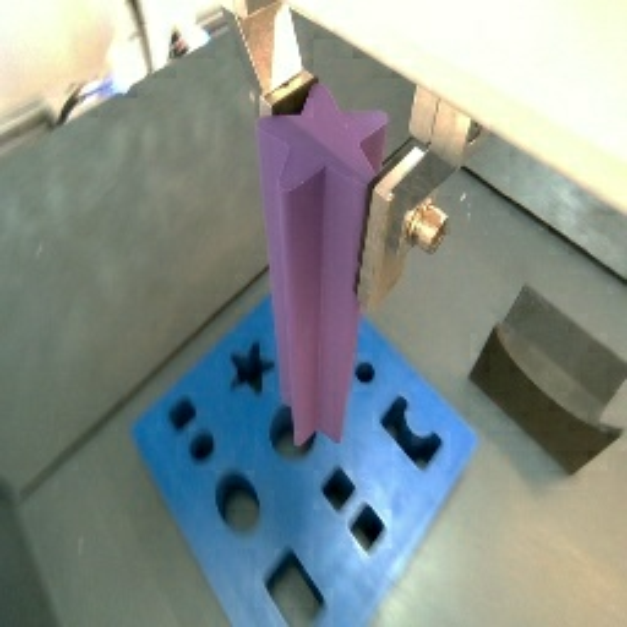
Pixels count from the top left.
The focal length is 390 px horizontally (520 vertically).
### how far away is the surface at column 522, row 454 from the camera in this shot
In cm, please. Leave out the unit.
38

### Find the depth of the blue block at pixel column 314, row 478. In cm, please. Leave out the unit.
32

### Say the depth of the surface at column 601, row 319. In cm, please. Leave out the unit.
45

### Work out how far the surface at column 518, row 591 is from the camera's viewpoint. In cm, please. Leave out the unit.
33

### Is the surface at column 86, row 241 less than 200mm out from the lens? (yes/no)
no

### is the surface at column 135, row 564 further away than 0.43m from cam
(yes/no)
no

